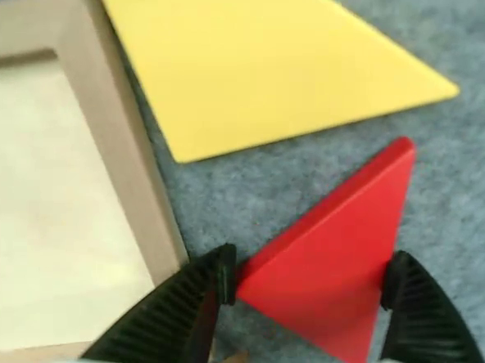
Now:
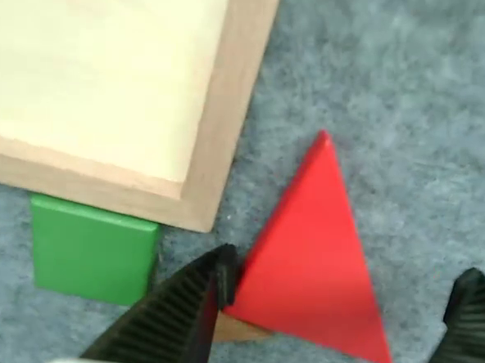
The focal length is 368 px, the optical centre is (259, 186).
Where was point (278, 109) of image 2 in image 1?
hidden
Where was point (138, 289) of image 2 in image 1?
out of view
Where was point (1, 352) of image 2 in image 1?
out of view
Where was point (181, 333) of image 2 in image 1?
on the gripper
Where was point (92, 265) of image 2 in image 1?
out of view
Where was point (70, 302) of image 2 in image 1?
out of view
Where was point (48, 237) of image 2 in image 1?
out of view
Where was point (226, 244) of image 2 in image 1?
on the gripper
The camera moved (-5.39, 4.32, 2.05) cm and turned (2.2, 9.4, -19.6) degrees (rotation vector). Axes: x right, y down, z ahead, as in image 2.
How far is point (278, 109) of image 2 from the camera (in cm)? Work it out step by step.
In image 1: hidden, so can't triangulate
Depth: about 9.8 cm
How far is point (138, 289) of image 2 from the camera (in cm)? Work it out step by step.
In image 1: out of view, so can't triangulate
Depth: about 11.8 cm
